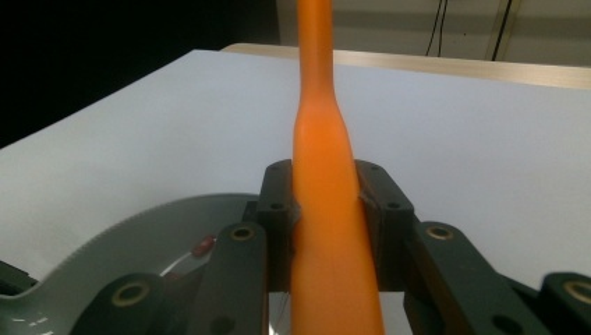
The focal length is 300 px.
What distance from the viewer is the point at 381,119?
0.296m

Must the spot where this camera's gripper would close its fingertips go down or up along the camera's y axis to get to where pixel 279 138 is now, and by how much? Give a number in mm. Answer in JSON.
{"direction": "up", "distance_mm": 34}

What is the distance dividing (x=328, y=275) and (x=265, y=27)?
4.292 feet

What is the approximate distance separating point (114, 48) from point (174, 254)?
2.663ft

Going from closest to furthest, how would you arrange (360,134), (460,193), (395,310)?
(395,310) < (460,193) < (360,134)

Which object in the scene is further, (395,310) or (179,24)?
(179,24)

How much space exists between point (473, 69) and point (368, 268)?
0.409 metres

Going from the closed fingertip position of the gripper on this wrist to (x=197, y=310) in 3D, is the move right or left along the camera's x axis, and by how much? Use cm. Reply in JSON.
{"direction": "left", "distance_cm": 2.5}

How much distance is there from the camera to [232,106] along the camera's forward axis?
363 millimetres

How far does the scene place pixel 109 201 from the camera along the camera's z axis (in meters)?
0.261

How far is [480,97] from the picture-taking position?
0.302 m

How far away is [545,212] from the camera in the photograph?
0.191 metres

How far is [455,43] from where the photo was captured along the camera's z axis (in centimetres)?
127.3

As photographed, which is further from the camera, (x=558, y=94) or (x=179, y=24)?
(x=179, y=24)

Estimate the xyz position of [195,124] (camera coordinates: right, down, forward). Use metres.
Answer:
(-0.112, -0.047, 0.342)

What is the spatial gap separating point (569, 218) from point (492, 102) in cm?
14.4

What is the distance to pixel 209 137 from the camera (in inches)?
12.47

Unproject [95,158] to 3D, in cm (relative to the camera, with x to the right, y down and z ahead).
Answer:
(-21.1, -0.9, 31.9)

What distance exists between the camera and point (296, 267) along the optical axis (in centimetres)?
7.9

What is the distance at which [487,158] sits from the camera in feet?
0.772

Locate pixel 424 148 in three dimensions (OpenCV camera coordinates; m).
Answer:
(0.109, -0.015, 0.254)

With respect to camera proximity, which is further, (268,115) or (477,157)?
(268,115)

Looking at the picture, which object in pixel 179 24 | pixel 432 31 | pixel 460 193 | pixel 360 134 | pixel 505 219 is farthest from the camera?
pixel 432 31

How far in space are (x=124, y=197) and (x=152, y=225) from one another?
89mm

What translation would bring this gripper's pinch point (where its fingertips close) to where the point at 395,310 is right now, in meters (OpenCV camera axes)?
(0.042, 0.067, 0.042)

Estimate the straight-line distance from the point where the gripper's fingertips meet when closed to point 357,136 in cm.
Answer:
18.0

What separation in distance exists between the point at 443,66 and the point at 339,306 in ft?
1.395
